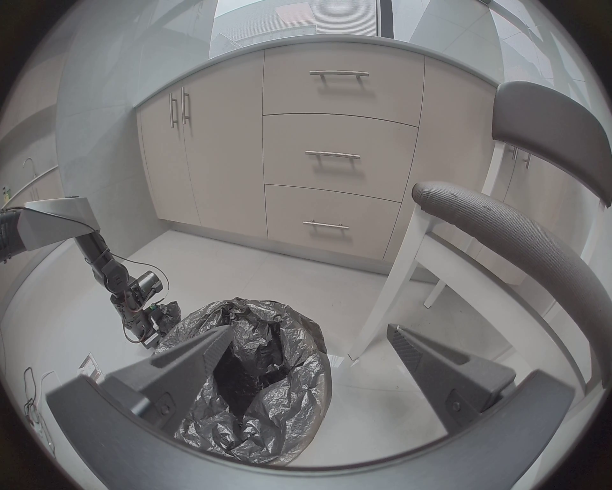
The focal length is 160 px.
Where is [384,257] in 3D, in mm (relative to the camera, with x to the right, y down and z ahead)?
(288, 46, 569)

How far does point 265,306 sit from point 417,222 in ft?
0.794

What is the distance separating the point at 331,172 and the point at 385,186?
0.165 meters

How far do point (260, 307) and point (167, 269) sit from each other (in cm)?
69.7

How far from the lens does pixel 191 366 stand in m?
0.049

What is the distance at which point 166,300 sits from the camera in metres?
0.483

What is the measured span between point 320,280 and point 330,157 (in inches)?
17.25

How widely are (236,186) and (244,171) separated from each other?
0.075 m

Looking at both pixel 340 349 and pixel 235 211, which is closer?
pixel 340 349

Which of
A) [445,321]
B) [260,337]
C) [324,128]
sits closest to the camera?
[260,337]

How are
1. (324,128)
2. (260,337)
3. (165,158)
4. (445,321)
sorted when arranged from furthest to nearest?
1. (165,158)
2. (445,321)
3. (324,128)
4. (260,337)

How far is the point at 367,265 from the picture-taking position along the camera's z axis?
2.200ft

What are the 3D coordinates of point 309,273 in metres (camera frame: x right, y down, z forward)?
(0.014, 0.115, 0.669)

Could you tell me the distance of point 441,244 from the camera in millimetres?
156

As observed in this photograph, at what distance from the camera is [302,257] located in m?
0.741

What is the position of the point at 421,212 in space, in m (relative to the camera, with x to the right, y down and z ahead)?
(0.138, -0.038, 0.171)

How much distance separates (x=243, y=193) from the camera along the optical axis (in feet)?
1.890

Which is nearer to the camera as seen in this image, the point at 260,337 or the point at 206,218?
the point at 260,337

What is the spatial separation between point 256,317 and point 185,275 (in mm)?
583

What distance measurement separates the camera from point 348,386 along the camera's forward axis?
326 mm

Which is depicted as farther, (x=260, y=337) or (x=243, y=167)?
(x=243, y=167)

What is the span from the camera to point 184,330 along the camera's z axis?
186 mm

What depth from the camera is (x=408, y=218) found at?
473 mm
